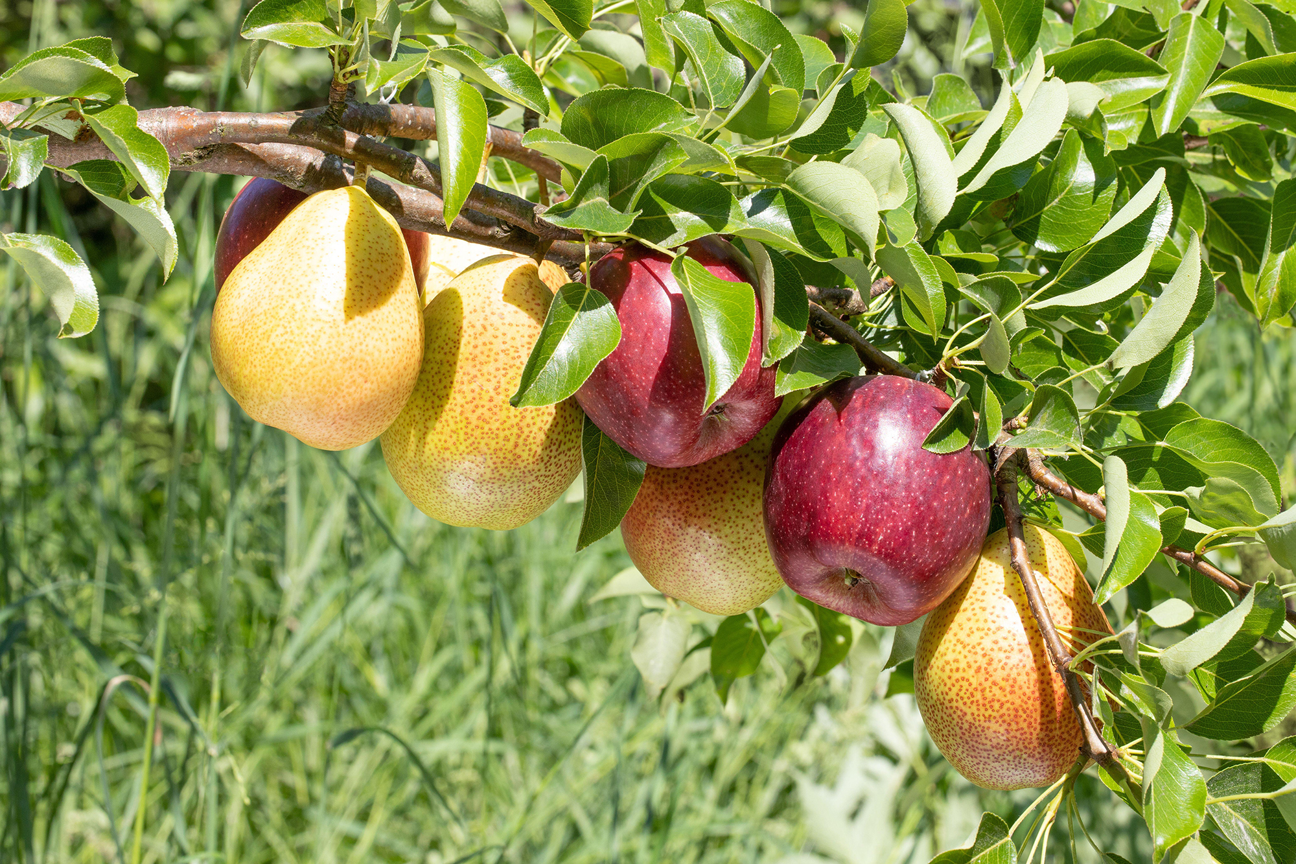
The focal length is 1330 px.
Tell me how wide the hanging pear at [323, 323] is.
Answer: 65 mm.
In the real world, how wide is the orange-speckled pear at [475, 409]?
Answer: 57 mm.
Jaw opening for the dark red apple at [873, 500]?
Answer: 75 mm.
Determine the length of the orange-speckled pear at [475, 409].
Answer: 91 mm.
